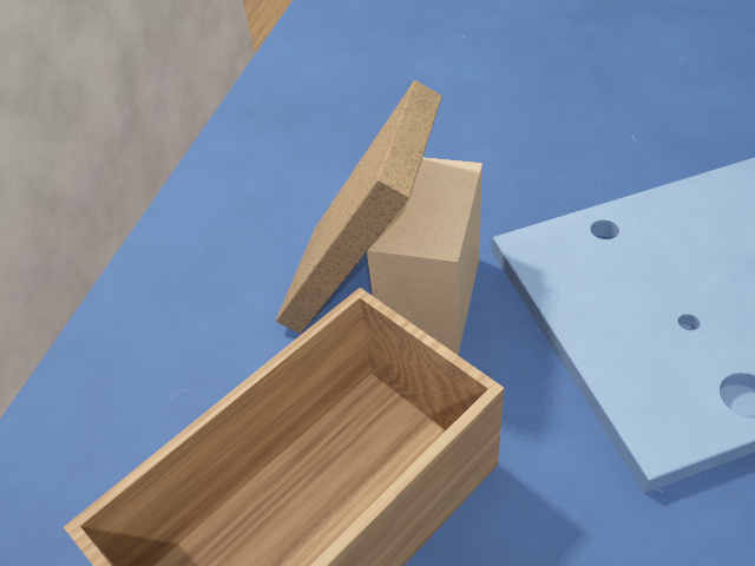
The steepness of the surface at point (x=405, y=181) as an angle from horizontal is 32 degrees.
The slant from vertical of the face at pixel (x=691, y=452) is 90 degrees.
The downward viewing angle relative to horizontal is 48 degrees.
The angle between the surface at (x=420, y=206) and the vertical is 90 degrees.
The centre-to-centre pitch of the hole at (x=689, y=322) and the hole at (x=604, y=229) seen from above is 6 cm.
